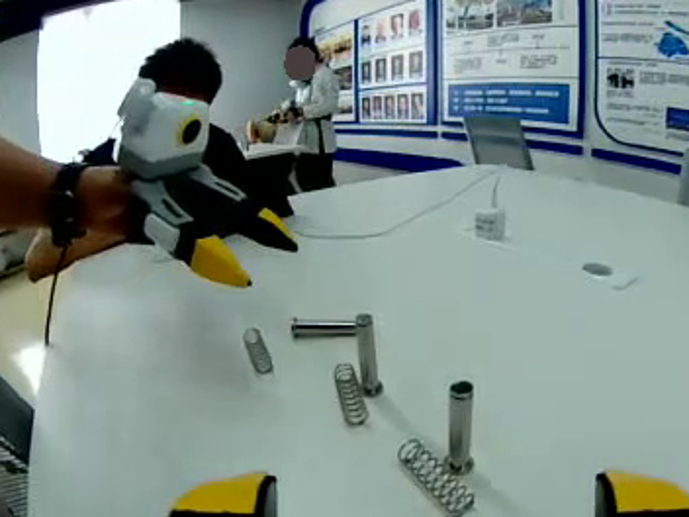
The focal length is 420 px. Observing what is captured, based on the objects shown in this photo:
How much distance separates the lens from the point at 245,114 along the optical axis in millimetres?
4368

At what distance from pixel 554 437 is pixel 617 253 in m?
0.373

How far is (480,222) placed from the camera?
0.542 m

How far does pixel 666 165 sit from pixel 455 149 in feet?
5.065

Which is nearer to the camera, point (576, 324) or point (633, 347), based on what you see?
point (633, 347)

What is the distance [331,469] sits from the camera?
212mm

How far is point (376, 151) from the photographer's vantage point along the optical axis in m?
3.699

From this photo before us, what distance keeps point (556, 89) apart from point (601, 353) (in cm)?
225.3

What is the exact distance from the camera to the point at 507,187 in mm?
904

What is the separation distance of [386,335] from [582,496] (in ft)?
0.684

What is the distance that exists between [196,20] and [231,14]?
0.416 metres

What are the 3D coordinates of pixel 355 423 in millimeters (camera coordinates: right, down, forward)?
(4, 102, 242)

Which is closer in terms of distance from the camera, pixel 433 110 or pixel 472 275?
pixel 472 275

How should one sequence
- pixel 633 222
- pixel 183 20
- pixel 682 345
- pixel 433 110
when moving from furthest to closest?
1. pixel 183 20
2. pixel 433 110
3. pixel 633 222
4. pixel 682 345

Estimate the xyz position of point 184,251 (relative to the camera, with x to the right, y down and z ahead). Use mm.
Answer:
(-116, -6, 283)

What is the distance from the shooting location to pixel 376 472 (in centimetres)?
20.5

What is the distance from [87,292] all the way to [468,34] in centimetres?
275.4

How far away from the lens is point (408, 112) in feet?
10.452

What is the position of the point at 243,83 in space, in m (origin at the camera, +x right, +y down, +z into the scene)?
(-1.209, -1.949, 4.278)

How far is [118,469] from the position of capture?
8.49 inches

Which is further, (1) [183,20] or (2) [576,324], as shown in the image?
(1) [183,20]

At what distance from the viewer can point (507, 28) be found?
215.6 centimetres

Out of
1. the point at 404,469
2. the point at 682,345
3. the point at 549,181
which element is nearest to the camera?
the point at 404,469
